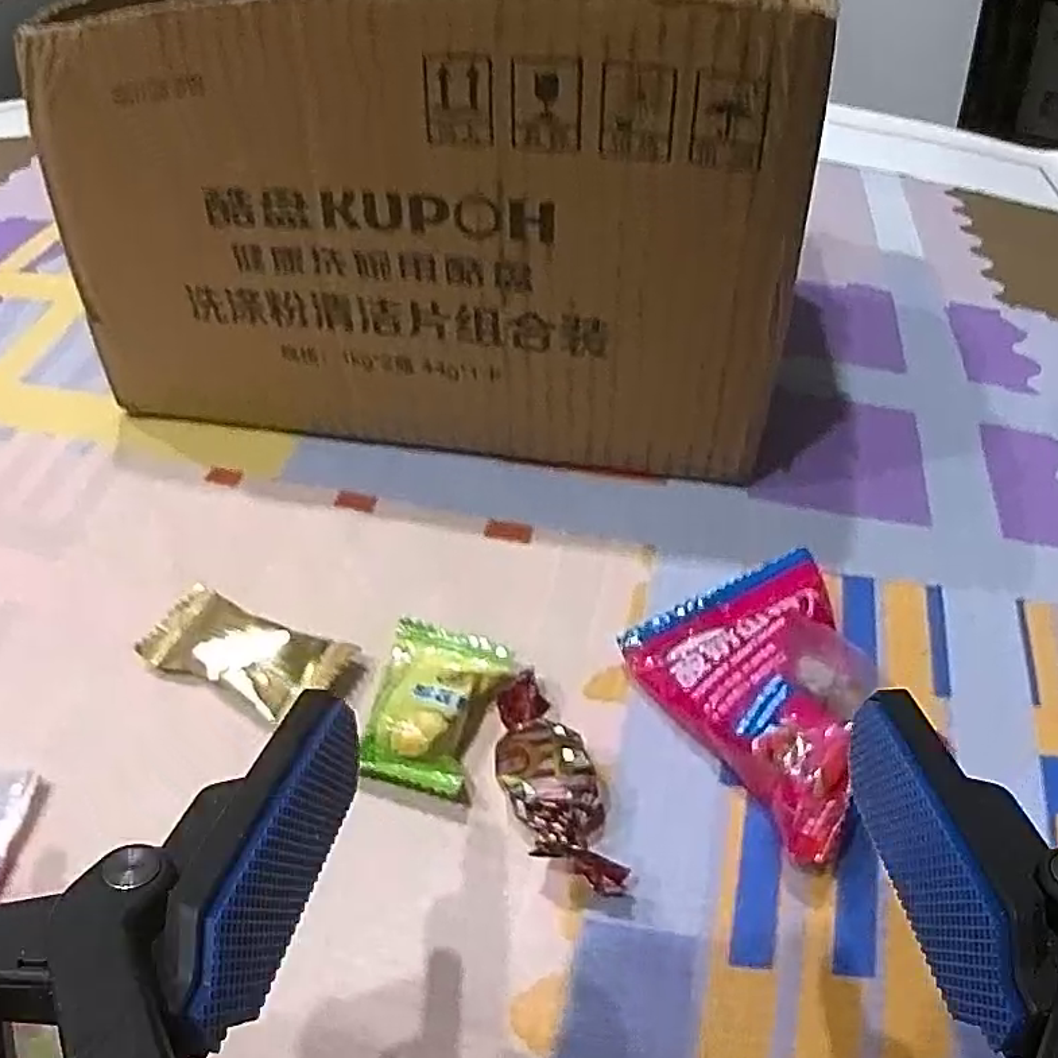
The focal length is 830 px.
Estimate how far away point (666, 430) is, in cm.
24.8
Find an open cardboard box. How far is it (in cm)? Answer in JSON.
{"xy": [445, 247], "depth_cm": 21.1}
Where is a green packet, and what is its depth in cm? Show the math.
Pixel: (431, 705)
Edges: (372, 688), (479, 725)
Size in the image = √((479 − 372)² + (725 − 688)²) = 113 px
Actual size ≈ 2.7 cm
Distance from the camera = focal length × actual size ÷ size in the image = 830 × 2.7 ÷ 113 = 19.8 cm
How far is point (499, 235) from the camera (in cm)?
20.7
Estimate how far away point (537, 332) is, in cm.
22.7
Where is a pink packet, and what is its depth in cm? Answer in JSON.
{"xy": [762, 692], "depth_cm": 18.1}
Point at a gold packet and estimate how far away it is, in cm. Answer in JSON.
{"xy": [250, 654], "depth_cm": 19.8}
